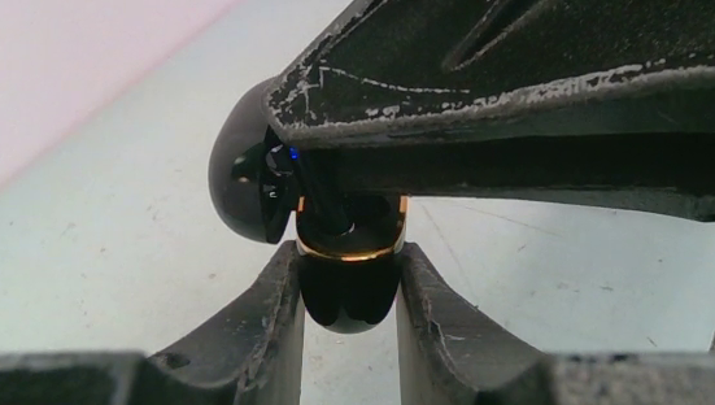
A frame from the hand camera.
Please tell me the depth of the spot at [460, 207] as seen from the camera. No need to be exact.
0.40 metres
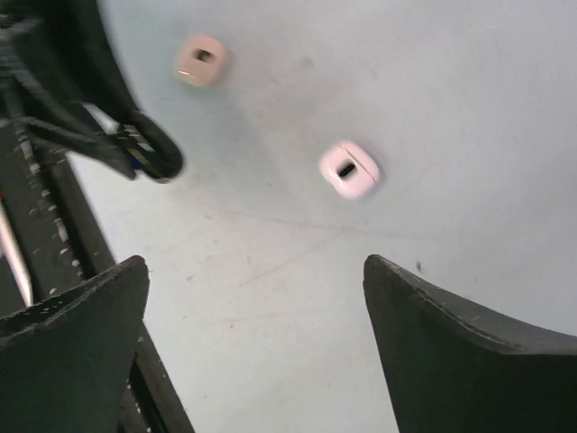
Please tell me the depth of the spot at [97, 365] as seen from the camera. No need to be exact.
0.10 metres
